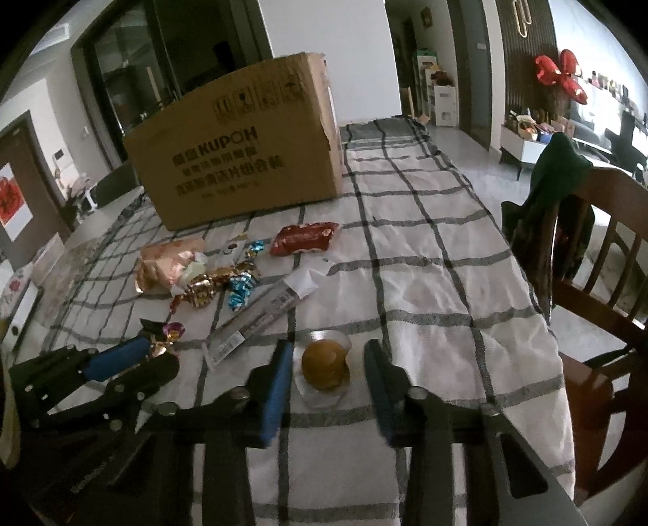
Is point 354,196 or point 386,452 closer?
point 386,452

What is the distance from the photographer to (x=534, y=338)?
0.106m

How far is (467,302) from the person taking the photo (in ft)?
0.455

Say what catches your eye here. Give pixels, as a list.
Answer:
- long clear-wrapped stick pack (263,316)
- wooden chair (587,251)

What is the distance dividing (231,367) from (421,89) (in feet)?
12.876

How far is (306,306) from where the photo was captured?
0.164m

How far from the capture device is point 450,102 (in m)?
2.335

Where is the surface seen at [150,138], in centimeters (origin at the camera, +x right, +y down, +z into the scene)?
(-18.6, -14.7, 18.2)

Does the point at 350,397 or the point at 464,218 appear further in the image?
the point at 464,218

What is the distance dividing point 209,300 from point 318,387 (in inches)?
4.60

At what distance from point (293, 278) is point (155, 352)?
0.114 m

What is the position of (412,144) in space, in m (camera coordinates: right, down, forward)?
(0.132, -0.210, 0.334)

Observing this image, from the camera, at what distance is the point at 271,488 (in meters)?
0.090

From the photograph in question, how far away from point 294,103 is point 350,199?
11.3cm

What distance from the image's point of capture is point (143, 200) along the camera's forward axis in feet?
1.509

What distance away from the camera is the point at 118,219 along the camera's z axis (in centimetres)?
43.2

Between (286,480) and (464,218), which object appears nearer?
(286,480)

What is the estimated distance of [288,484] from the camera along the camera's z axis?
0.091 m
